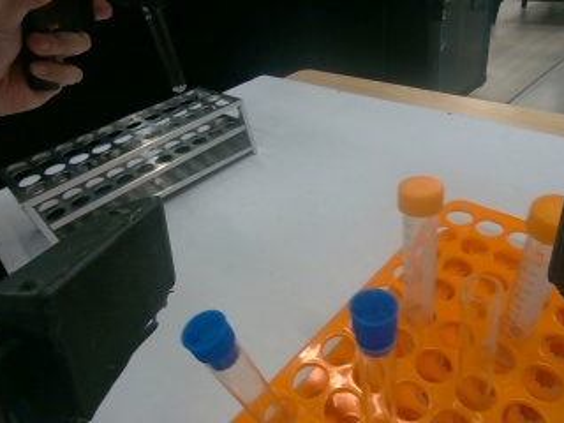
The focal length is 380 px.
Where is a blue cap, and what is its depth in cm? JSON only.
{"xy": [372, 305], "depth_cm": 12.7}
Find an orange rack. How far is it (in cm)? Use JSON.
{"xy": [547, 367], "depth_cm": 18.3}
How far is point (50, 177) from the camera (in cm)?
36.0
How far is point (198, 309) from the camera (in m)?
0.305
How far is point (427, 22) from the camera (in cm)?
146.0
